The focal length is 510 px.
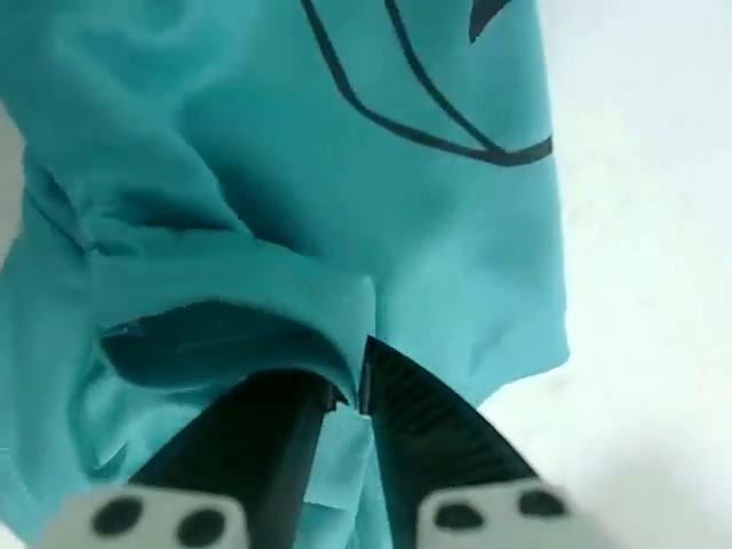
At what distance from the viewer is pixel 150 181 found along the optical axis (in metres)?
0.131

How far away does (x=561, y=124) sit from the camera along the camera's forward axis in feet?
0.515

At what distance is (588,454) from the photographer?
0.660ft

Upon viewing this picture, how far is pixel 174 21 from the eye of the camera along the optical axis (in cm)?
12.5

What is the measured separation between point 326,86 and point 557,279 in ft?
0.301

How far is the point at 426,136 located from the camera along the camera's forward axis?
0.472ft

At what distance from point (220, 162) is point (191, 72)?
23 mm

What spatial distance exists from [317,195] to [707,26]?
0.126 meters

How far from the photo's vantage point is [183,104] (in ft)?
0.439

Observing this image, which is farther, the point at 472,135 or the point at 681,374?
the point at 681,374

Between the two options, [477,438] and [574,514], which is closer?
[574,514]

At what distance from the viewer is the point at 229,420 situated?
0.098 meters

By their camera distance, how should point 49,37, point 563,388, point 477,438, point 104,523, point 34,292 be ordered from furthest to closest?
point 563,388 → point 34,292 → point 49,37 → point 477,438 → point 104,523

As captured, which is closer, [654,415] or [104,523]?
[104,523]

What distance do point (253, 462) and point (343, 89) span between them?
0.320 ft

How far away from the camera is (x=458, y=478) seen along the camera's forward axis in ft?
0.281

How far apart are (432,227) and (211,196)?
0.062 m

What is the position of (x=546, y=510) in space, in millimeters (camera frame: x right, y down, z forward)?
(24, 34, 74)

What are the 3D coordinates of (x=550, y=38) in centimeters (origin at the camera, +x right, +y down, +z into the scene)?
(5.0, -6.8, 14.8)

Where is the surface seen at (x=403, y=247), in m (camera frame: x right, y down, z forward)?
(0.008, -0.008, 0.148)

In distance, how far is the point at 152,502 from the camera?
0.244 feet

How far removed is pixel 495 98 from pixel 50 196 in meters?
0.120

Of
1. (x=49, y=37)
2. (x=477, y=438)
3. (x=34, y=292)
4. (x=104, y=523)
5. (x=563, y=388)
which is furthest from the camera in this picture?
(x=563, y=388)
